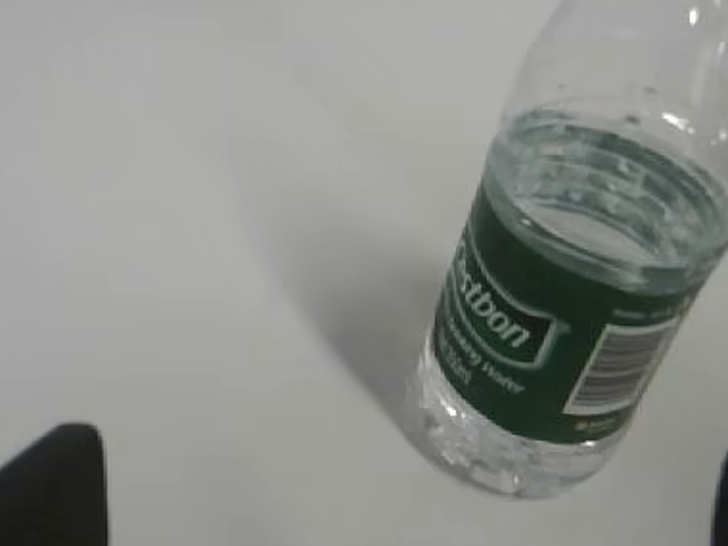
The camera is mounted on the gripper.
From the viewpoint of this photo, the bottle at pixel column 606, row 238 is 0.199 m away.
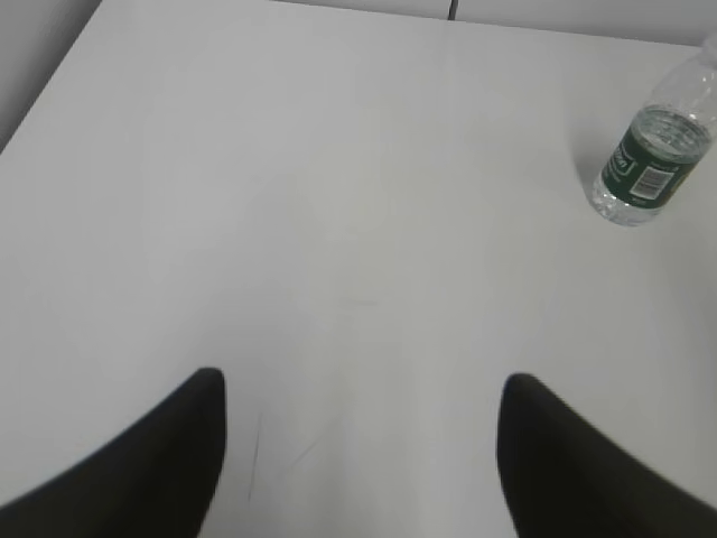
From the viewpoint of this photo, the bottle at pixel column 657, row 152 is 0.416 m away.
